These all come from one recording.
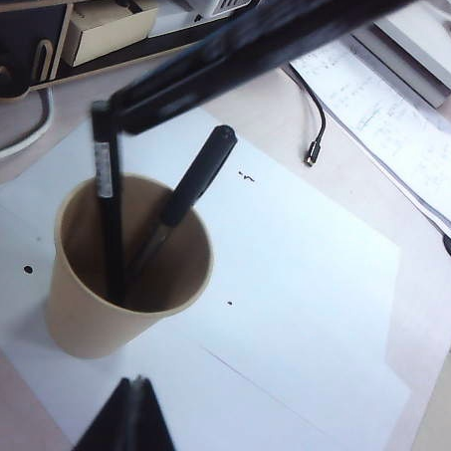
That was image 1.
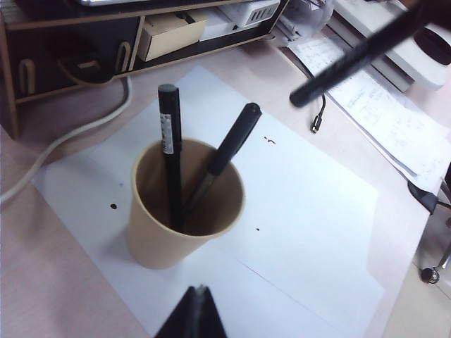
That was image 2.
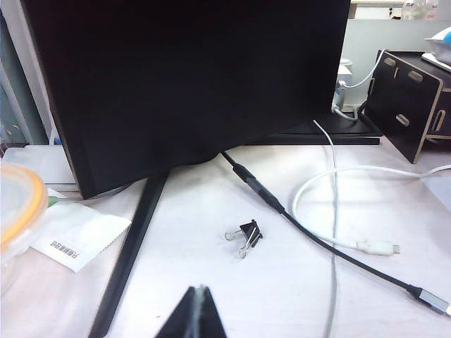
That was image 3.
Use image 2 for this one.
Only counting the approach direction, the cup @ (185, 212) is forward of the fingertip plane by 13.5cm.
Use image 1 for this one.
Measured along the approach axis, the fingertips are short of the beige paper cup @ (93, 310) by 8.4cm.
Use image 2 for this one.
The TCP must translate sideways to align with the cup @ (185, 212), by 2.8cm to the left.
